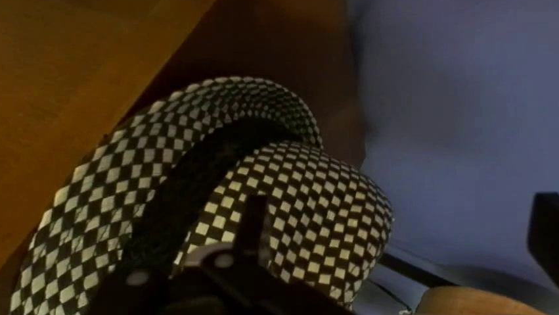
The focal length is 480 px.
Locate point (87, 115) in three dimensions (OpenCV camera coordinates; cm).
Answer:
(-9.1, -2.0, 23.6)

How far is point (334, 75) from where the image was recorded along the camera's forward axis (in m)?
0.429

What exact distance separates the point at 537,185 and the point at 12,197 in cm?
49.3

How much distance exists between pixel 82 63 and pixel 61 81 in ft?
0.046

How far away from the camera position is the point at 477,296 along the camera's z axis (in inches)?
26.43

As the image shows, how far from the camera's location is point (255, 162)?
26.8cm

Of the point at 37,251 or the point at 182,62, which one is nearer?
the point at 37,251

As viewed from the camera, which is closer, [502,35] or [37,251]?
[37,251]

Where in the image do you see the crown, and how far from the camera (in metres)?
[326,200], 0.267 metres

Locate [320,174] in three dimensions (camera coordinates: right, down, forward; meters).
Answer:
(0.024, 0.010, 0.279)

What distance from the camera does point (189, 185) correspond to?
24.5cm

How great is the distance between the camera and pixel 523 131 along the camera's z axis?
18.05 inches

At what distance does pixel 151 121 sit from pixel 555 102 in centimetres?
34.9

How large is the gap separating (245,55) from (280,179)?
86 mm

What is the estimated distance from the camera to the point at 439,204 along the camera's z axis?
0.653 meters

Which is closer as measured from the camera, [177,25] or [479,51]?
[177,25]

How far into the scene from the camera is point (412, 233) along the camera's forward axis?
30.54 inches

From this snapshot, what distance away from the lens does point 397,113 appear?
53.7cm
